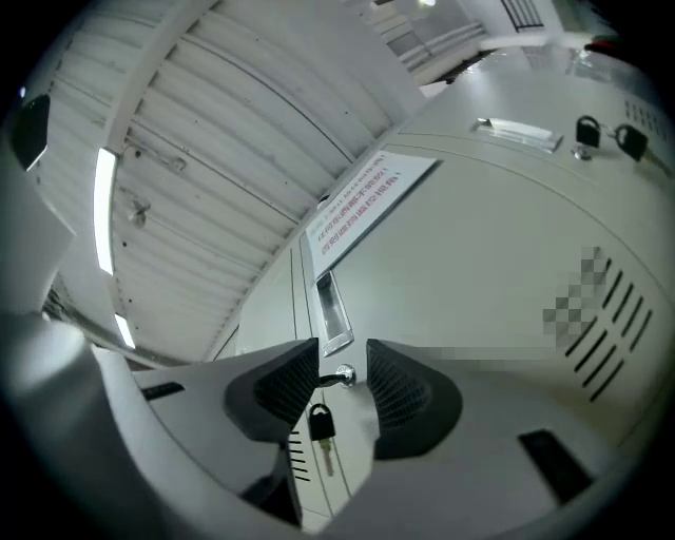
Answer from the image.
Input: Is the chrome lock seen at (349, 373) more distant from the camera than 7cm? Return a boolean.
Output: true
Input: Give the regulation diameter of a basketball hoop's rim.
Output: About 45.7 cm (18 inches)
Input: Is the gap between the camera and the point seen at (364, 206) smaller than 50cm? Return a boolean.
Output: true
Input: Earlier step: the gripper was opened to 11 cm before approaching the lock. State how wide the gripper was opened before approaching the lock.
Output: The gripper was opened to 11 cm.
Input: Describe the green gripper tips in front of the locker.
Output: The gripper tips are black, not green, and have a ridged texture on their inner faces.
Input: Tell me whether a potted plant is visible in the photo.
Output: No, there isn't one.
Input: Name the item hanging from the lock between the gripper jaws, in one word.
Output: Key
